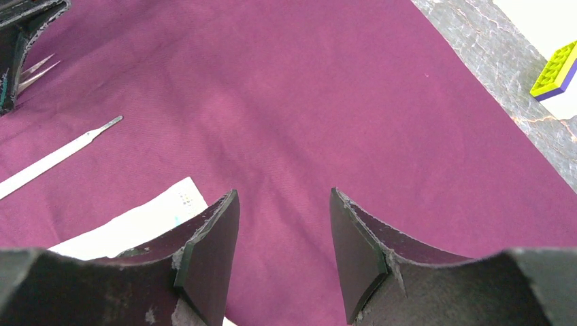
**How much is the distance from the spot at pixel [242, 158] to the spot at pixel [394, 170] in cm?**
approximately 16.9 centimeters

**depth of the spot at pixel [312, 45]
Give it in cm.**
approximately 33.7 centimeters

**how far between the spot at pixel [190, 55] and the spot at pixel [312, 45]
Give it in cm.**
approximately 13.5 centimeters

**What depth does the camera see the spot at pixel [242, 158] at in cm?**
approximately 29.2 centimeters

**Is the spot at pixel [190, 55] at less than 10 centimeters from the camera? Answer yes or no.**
no

